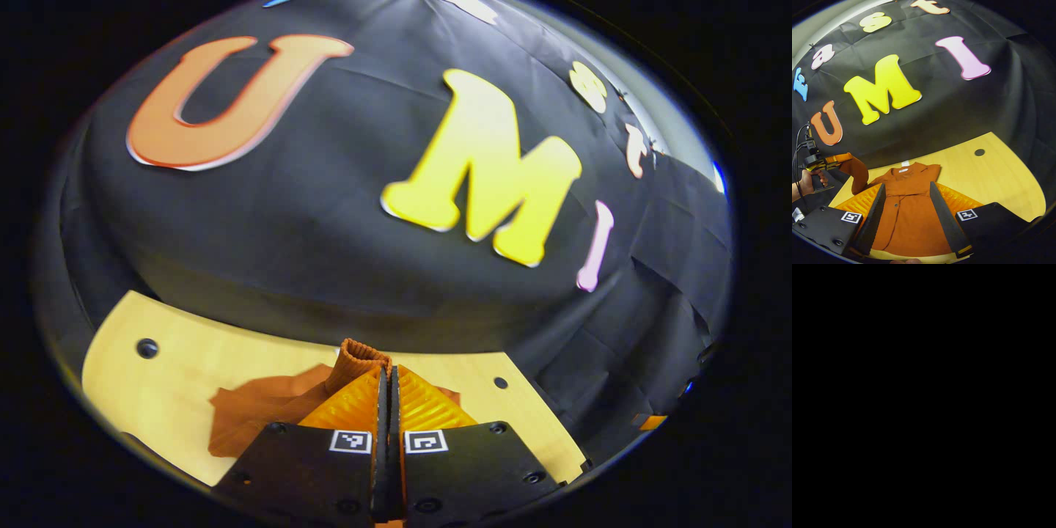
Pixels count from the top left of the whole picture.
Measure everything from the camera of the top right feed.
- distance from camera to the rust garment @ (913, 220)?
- About 32.1 cm from the camera.
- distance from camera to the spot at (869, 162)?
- About 74.5 cm from the camera.
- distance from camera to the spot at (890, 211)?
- About 37.6 cm from the camera.
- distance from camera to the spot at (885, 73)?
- About 49.3 cm from the camera.
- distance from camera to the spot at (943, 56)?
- About 45.6 cm from the camera.
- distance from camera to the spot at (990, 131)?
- About 63.6 cm from the camera.
